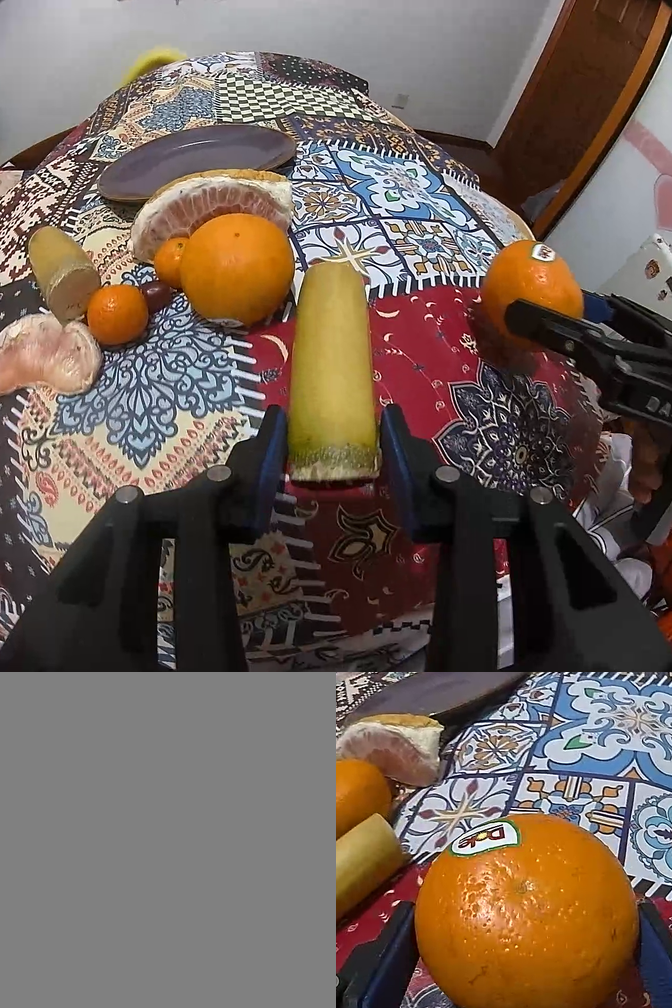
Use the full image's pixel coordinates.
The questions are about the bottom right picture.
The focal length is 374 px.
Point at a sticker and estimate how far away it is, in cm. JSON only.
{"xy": [487, 839], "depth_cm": 10.0}
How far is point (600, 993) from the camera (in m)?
0.089
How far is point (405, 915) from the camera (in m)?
0.104
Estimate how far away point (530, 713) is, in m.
0.285
